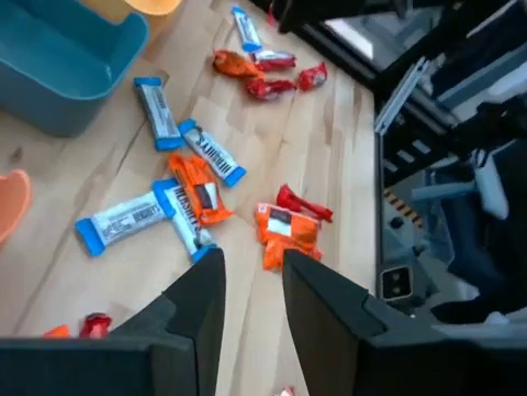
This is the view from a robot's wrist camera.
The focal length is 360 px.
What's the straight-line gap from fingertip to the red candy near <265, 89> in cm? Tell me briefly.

About 44.3 cm.

